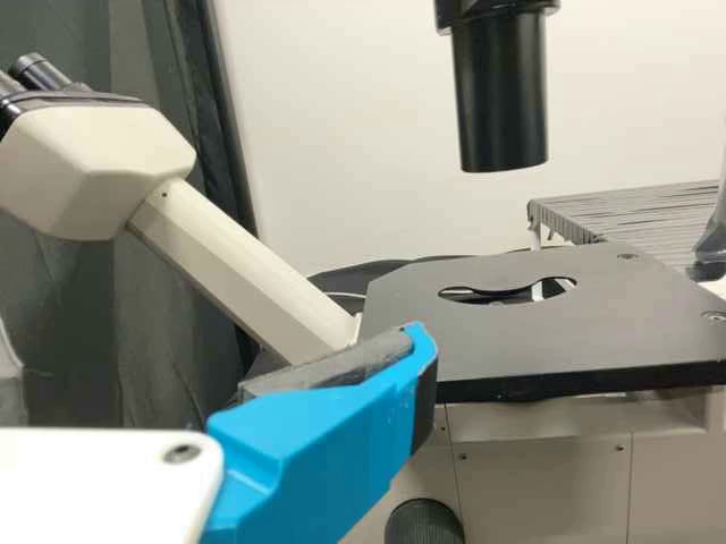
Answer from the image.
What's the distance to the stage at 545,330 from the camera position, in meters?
0.244
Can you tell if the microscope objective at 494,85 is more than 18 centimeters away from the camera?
Yep
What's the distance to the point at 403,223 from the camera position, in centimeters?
100.8
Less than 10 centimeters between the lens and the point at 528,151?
Nope
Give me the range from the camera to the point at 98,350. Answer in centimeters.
73.7
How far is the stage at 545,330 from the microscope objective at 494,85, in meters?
0.122
